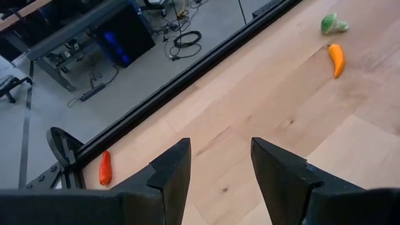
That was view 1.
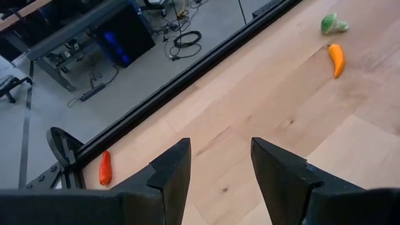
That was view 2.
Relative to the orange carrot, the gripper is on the right.
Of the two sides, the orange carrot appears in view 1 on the left.
